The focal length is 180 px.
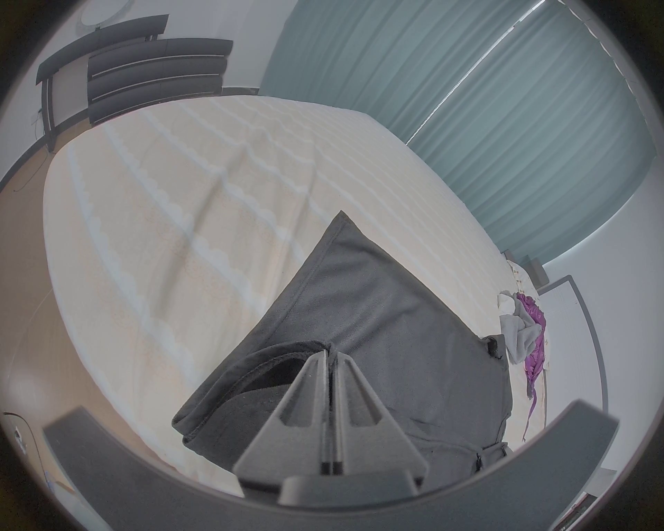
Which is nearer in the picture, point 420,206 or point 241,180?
point 241,180

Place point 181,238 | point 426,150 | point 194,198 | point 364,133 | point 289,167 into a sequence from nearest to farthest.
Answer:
point 181,238 < point 194,198 < point 289,167 < point 364,133 < point 426,150

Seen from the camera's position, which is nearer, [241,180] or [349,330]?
[349,330]

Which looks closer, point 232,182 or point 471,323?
point 232,182

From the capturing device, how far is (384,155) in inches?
21.94

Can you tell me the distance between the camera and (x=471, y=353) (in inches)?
10.49

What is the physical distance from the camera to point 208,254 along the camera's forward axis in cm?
14.5

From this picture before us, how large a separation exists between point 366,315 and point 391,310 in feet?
0.141

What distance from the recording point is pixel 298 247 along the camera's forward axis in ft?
0.658

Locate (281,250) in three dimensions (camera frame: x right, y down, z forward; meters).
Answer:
(-0.052, -0.016, 0.187)

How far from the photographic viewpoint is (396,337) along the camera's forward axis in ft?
0.650

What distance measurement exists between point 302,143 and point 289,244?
0.863ft

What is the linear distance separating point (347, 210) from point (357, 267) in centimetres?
10.6

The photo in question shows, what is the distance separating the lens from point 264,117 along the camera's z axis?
324 millimetres

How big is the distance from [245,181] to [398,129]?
4.925 feet

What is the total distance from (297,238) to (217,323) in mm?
123

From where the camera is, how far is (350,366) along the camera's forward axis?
74 millimetres

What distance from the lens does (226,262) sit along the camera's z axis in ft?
0.495

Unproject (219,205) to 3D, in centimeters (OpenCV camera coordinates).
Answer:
(-12.2, -6.6, 17.2)

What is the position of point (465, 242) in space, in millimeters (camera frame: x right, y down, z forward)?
(475, -81, 542)

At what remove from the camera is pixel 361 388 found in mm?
61

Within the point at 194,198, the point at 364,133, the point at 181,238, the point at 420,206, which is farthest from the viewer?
the point at 364,133

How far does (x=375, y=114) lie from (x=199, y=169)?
1.567 meters
